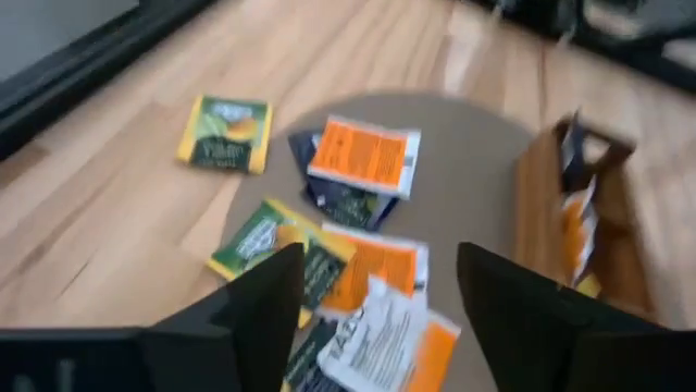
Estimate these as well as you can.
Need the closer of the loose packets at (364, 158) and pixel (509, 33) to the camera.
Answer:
loose packets at (364, 158)
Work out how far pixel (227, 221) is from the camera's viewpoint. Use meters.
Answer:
0.249
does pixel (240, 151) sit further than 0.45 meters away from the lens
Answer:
No.
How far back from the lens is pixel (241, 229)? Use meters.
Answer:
0.241
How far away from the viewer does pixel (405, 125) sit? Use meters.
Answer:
0.345
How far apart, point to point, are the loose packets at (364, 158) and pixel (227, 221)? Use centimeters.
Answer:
11.7
